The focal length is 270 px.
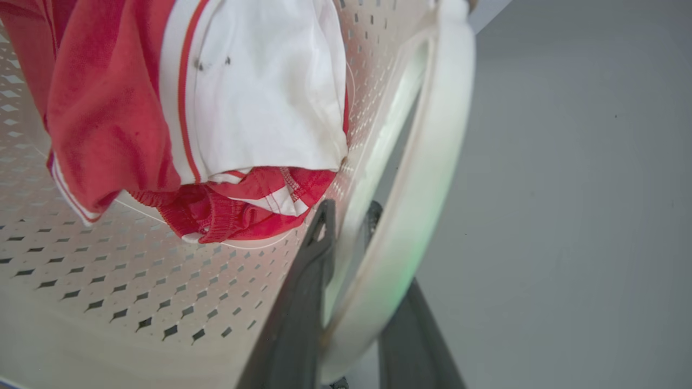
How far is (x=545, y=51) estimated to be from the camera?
1.492ft

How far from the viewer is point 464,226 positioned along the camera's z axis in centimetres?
44.0

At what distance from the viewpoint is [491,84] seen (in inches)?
17.62

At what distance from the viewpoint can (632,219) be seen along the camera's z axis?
338 millimetres

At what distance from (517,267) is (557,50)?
0.387 m

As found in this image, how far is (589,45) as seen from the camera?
1.506 feet

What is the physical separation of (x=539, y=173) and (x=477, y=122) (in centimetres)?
13.0

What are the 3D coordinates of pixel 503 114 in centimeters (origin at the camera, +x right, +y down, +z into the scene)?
(27.2, -13.1, 44.9)

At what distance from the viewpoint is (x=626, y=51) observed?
459 mm

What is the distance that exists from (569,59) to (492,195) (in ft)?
0.932

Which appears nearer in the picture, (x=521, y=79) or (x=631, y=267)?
(x=631, y=267)

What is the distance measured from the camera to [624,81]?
42.8 cm

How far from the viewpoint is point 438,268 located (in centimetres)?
43.5

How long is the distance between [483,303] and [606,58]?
1.613 feet

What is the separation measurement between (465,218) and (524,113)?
0.682ft

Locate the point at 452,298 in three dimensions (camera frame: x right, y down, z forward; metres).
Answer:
(0.179, 0.176, 0.437)

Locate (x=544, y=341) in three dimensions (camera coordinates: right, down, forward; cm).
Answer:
(29.2, 21.8, 37.6)

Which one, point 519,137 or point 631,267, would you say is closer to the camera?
point 631,267

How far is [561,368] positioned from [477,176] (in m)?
0.305

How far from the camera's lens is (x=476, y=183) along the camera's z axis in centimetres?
44.3
